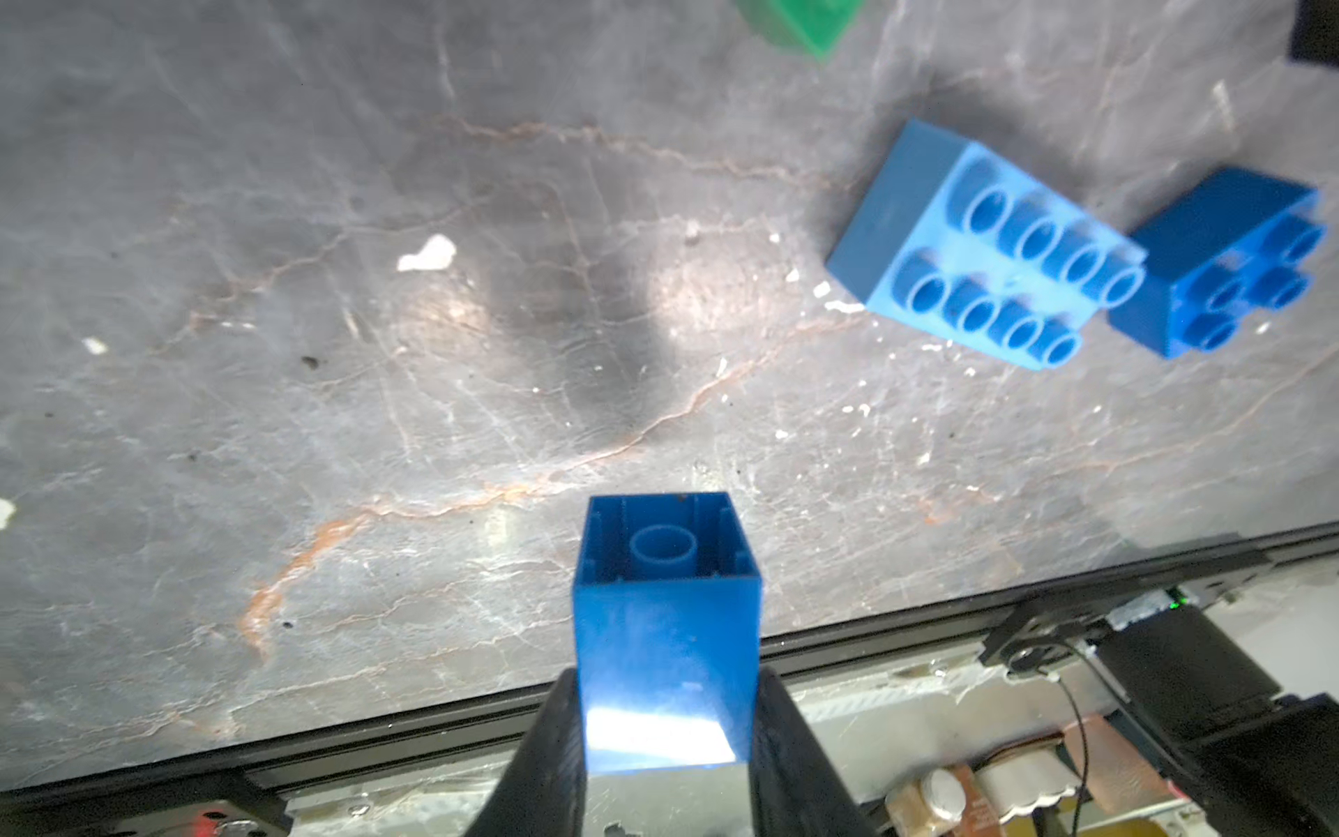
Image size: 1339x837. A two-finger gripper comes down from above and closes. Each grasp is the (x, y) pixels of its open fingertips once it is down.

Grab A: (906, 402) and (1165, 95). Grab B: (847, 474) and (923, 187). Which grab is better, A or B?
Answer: A

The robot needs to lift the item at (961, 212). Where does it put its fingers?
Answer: [[899, 355], [1068, 126]]

